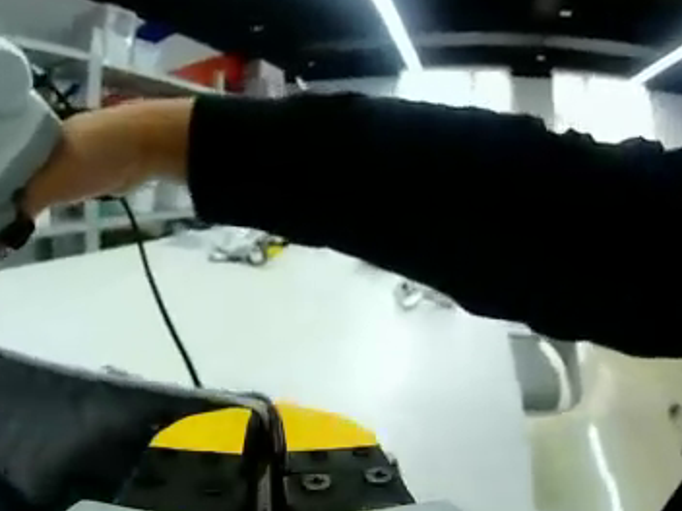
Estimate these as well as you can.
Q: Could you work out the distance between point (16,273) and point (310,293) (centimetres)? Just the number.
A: 76.4
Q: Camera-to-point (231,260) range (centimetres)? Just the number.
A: 117.1
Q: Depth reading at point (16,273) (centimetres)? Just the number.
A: 81.9
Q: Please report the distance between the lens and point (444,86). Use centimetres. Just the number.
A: 549.7
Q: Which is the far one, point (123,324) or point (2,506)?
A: point (123,324)
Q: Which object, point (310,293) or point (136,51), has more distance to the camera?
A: point (136,51)
